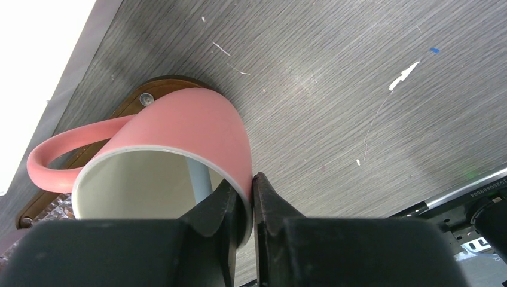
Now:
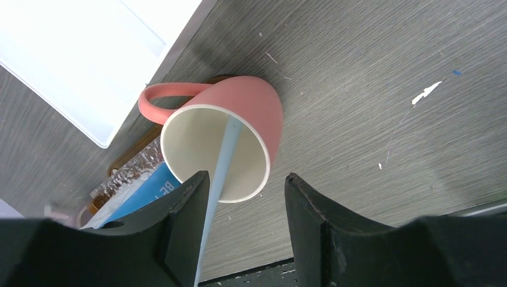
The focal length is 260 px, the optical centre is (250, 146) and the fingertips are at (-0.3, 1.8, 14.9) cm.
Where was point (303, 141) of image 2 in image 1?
[271, 147]
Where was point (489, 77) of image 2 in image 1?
[467, 52]
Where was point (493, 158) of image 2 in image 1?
[468, 138]
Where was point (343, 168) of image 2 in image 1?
[319, 170]
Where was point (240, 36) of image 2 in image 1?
[176, 23]
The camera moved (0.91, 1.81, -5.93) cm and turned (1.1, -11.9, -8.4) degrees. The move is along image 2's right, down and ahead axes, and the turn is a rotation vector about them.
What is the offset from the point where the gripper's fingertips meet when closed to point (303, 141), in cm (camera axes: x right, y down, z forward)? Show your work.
Same point in image 1: (271, 147)
Lens distortion: small
Without the rotation = (271, 147) rotated by (-1.1, 11.9, 8.4) degrees = (326, 159)
Parallax in x = 326 − 303 = 23 px
Pixels from centre = 326 − 250 = 76 px
Depth = (focal length × move right − pixels from centre × move ahead) ÷ parallax = (260 × 0.91 − 76 × (-5.93)) ÷ 23 = (236.6 − (-450.68)) ÷ 23 = 687.28 ÷ 23 = 29.9 cm
Right of the camera = (x − centre x) × depth ÷ focal length = (303 − 250) × 29.9 ÷ 260 = 6.1 cm
Down from the camera = (y − centre y) × depth ÷ focal length = (141 − 146) × 29.9 ÷ 260 = -0.6 cm
From the fingertips = (right, down, depth) − fingertips = (6.1, -0.6, 29.9) − (-0.3, 1.8, 14.9) = (6.4, -2.4, 15.0) cm
Would the fingertips close on that exact spot? no
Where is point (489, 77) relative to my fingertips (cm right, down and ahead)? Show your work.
Same point in image 1: (467, 52)
Lens distortion: small
Without the rotation = (467, 52) rotated by (-1.1, 11.9, 8.4) degrees = (593, 80)
Parallax in x = 593 − 489 = 104 px
Pixels from centre = 593 − 250 = 343 px
Depth = (focal length × move right − pixels from centre × move ahead) ÷ parallax = (260 × 0.91 − 343 × (-5.93)) ÷ 104 = (236.6 − (-2033.99)) ÷ 104 = 2270.59 ÷ 104 = 21.8 cm
Right of the camera ≈ 20.4 cm
Down from the camera ≈ -5.9 cm
From the fingertips = (right, down, depth) − fingertips = (20.4, -5.9, 21.8) − (-0.3, 1.8, 14.9) = (20.7, -7.7, 6.9) cm
Would the fingertips close on that exact spot? no
